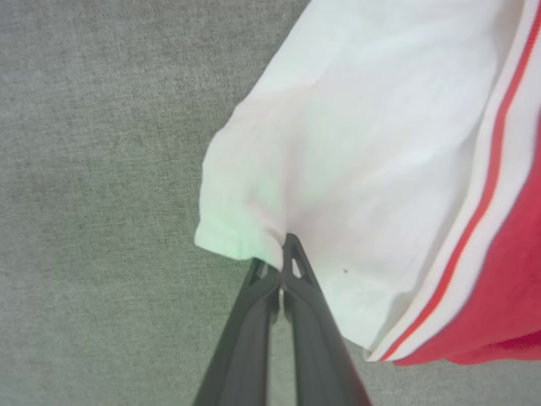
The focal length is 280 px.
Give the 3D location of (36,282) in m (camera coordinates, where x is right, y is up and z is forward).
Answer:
(-0.114, -0.039, 0.138)

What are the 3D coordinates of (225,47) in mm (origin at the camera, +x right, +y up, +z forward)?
(-18, 62, 110)

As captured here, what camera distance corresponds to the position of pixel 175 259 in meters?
0.128

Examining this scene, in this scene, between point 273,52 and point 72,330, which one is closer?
point 273,52

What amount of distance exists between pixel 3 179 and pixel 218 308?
0.379 feet

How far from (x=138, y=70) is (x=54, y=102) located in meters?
0.040

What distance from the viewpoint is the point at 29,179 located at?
12.7 centimetres

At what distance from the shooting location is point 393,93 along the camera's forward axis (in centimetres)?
10.4

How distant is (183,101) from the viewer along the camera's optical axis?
114mm

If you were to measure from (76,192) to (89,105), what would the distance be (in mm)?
38

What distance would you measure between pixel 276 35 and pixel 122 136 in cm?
7.6

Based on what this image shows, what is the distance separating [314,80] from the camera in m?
0.105

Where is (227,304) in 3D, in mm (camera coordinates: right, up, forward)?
(-20, -47, 132)

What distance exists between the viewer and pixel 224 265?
0.417 ft

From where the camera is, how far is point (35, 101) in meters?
0.120

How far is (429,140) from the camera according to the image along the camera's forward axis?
109mm

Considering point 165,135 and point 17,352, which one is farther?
point 17,352

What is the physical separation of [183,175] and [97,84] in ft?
0.171

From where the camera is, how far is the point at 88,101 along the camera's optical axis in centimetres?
11.8

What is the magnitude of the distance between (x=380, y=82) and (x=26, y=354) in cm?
22.0
